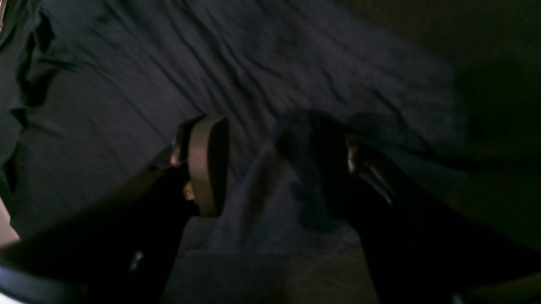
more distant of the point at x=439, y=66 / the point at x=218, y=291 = point at x=218, y=291
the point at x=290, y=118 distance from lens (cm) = 16.8
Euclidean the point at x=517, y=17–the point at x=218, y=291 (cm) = 32.0
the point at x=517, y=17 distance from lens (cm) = 10.5
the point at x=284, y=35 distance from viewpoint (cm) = 15.4
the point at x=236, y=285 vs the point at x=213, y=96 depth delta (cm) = 5.3
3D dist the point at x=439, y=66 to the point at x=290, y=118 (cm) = 9.1
